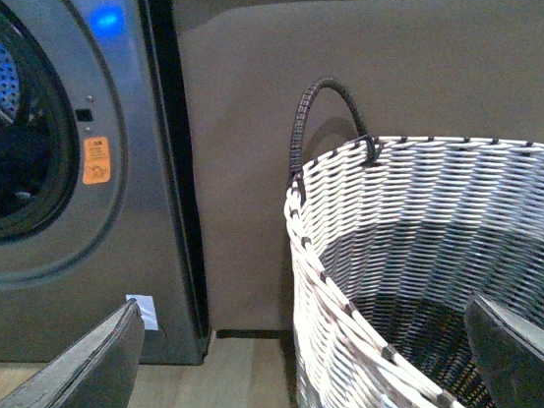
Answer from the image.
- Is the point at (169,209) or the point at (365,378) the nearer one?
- The point at (365,378)
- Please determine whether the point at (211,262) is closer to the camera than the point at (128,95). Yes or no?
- No
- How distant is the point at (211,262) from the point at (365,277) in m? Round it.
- 0.23 meters
